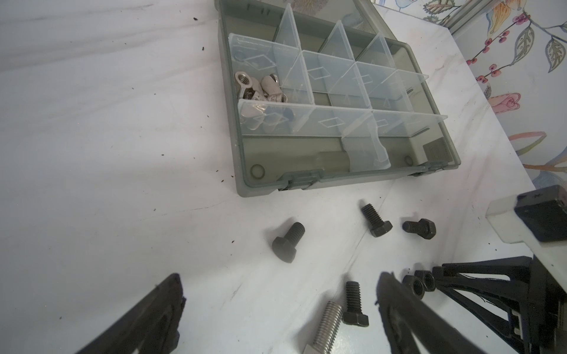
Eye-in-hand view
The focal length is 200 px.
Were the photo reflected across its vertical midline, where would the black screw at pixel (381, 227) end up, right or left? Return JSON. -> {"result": "left"}
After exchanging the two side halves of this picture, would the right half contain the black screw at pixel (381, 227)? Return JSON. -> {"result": "no"}
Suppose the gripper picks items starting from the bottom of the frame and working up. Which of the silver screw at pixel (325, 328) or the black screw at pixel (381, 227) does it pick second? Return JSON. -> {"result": "the black screw"}
